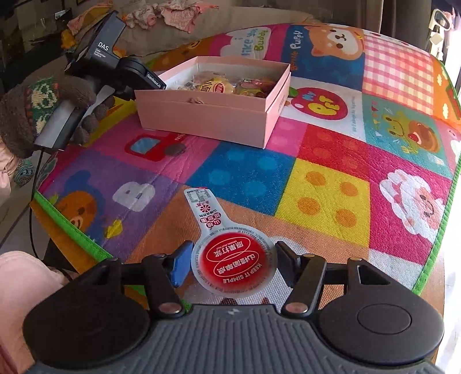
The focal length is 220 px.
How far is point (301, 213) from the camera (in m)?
0.202
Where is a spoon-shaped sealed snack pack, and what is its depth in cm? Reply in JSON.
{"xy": [230, 262], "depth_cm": 12.0}
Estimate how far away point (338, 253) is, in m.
0.171
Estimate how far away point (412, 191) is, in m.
0.218
